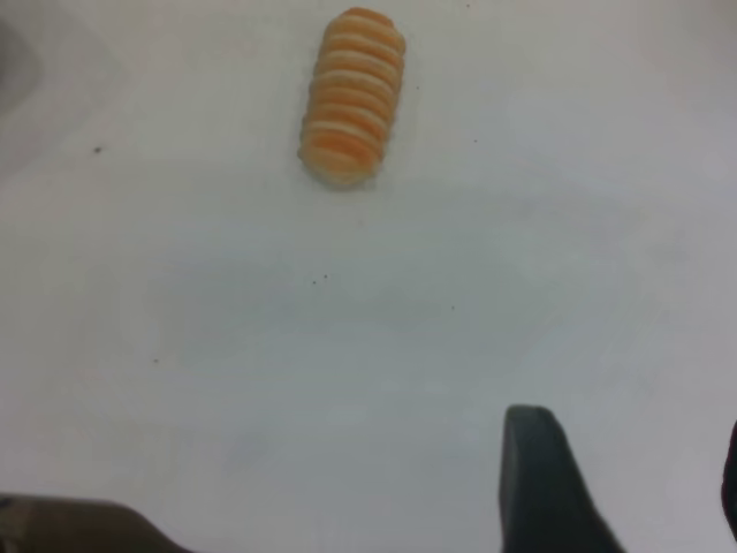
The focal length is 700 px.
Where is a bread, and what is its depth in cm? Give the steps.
Position in the image: (357, 83)
Edges: (311, 89), (396, 108)
Span in pixels = √((396 - 311)² + (108 - 89)²) = 87 px
True span ≈ 6.1 cm
Depth = focal length × true span / span in pixels = 700 × 6.1 / 87 = 49.1 cm
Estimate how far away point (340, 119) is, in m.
0.48
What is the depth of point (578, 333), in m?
0.46
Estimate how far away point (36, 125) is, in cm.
52.3
